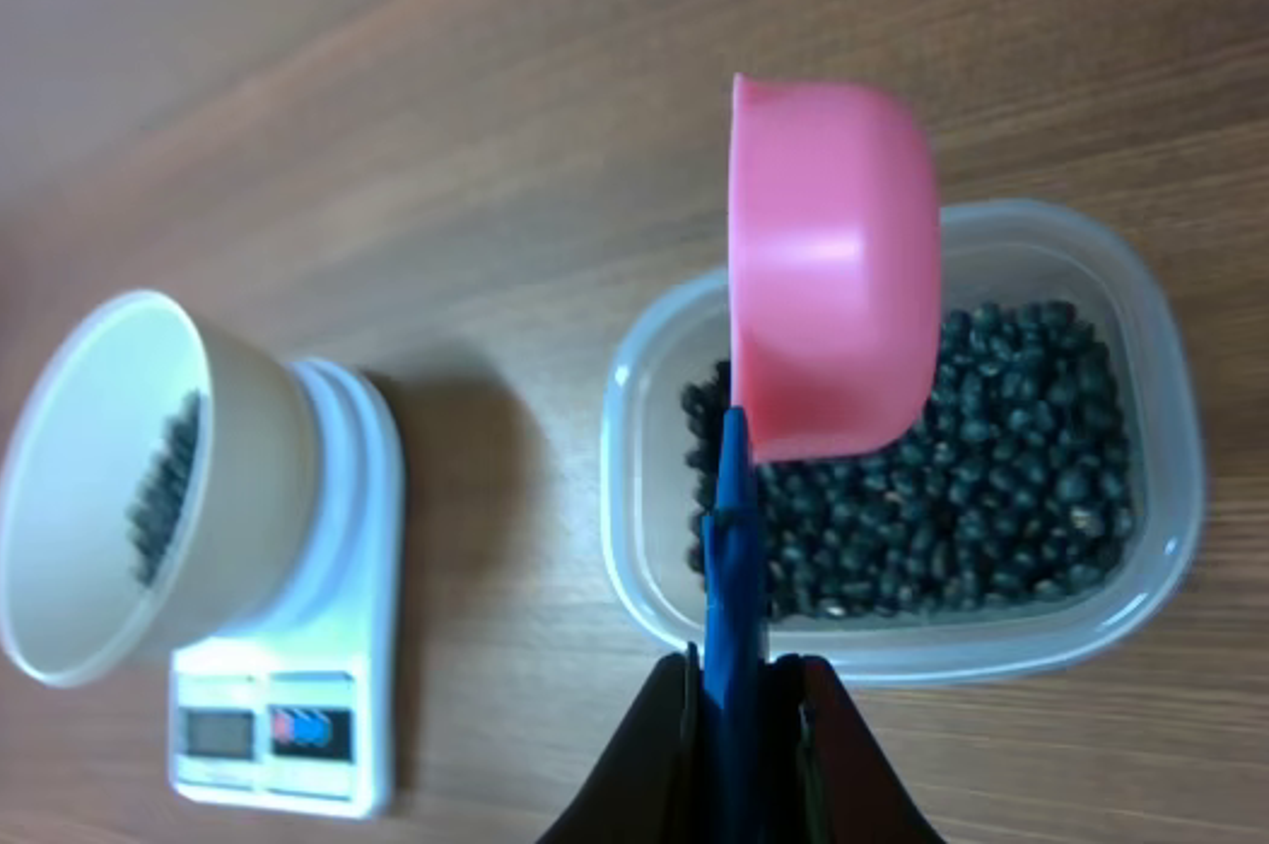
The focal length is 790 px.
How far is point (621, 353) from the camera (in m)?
0.247
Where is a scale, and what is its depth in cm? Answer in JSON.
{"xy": [283, 683], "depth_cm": 37.1}
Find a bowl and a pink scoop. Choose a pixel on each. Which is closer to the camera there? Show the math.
Bowl: at (78, 618), depth ~ 36.0 cm
Pink scoop: at (835, 203), depth ~ 13.3 cm
Compare the depths: 13.3 < 36.0
Closer: pink scoop
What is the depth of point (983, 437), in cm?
23.6
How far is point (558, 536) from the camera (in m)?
0.340
